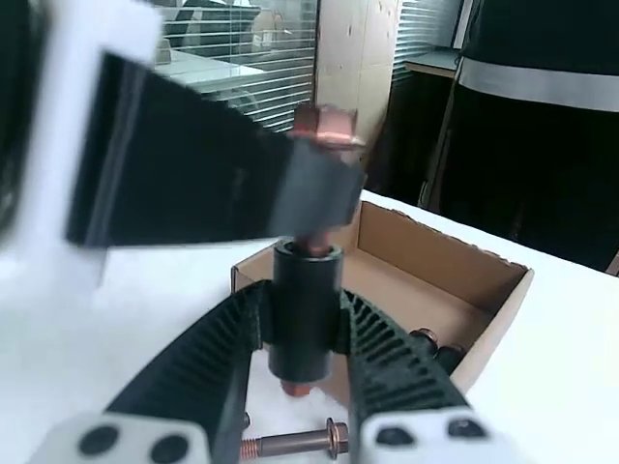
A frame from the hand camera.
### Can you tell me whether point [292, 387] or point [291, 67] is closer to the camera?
point [292, 387]

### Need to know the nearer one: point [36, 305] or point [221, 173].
point [221, 173]

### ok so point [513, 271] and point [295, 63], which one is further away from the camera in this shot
point [295, 63]

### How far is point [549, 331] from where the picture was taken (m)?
0.335

